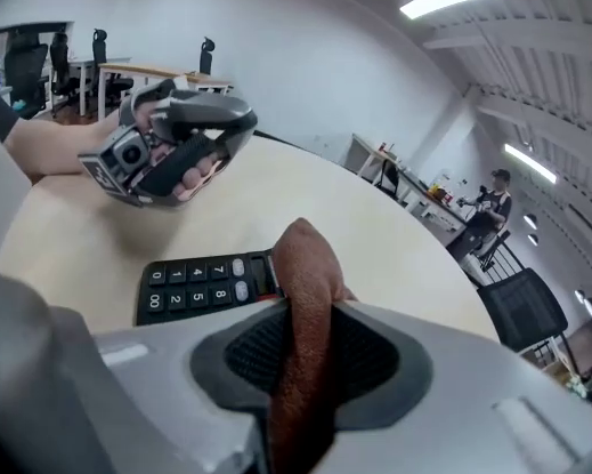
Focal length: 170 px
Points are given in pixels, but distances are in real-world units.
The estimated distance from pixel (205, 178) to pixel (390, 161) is 6 ft.
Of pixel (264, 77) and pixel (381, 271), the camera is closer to pixel (381, 271).
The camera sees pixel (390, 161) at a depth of 5 ft.
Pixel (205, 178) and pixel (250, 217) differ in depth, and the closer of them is pixel (205, 178).
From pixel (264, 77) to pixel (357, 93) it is 5 ft.
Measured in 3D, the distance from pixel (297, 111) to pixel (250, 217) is 10 ft.
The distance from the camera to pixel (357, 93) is 7 ft.
